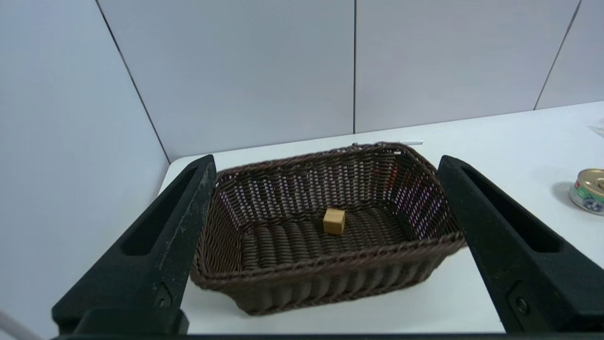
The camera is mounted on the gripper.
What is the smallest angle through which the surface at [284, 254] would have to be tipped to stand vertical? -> 87 deg.
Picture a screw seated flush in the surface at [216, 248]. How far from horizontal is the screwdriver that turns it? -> 11 deg.
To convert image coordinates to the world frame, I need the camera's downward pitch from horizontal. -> 39 deg.
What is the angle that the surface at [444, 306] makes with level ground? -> 0 deg.
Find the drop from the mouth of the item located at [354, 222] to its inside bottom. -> 10cm.
